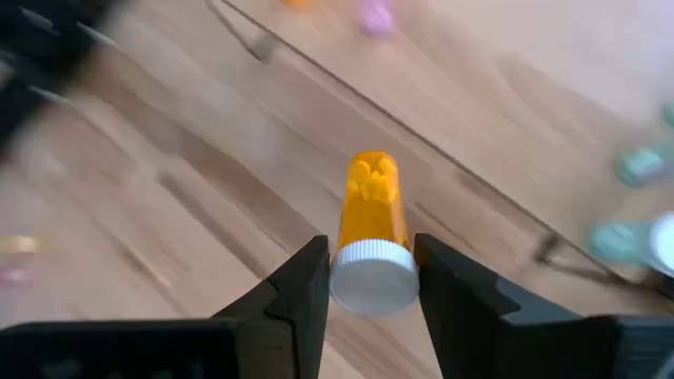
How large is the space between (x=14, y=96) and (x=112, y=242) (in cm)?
26.4

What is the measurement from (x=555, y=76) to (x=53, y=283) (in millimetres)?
601

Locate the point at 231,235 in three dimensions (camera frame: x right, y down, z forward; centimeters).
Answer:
(-13.5, 5.5, 40.8)

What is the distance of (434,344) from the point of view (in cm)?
8.9

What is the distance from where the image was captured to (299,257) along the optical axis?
86 millimetres

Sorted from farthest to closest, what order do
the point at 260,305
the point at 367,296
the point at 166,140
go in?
the point at 166,140
the point at 367,296
the point at 260,305

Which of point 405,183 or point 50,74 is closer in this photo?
point 405,183

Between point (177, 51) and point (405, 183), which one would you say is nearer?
point (405, 183)

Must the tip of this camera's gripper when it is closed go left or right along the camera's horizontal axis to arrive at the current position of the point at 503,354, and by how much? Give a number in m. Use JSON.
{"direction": "right", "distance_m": 0.016}

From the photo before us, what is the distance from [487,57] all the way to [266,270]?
0.306 meters

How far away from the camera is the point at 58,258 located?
0.450m

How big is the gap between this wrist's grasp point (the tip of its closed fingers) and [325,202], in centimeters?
28.4

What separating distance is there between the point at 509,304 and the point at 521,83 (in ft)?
0.675

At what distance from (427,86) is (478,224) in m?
0.181

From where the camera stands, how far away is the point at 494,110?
22.6cm

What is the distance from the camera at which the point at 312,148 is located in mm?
404

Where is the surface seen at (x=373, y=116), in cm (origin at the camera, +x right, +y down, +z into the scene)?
(3.4, -8.4, 39.5)

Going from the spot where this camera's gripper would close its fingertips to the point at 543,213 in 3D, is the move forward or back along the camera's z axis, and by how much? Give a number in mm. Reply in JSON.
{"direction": "forward", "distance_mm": 102}

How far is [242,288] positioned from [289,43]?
10.78 inches

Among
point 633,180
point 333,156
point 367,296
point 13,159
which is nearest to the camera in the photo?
point 367,296

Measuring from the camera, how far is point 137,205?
0.439 m

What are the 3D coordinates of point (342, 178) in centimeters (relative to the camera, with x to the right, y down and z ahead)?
(-0.1, -1.3, 39.1)

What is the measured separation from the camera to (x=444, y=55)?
23.7 cm

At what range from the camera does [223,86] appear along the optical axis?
43.9 cm

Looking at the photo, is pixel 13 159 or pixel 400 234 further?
pixel 13 159

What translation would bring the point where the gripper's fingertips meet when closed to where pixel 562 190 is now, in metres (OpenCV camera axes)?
(0.125, -0.018, 0.102)

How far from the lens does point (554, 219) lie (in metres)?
0.209
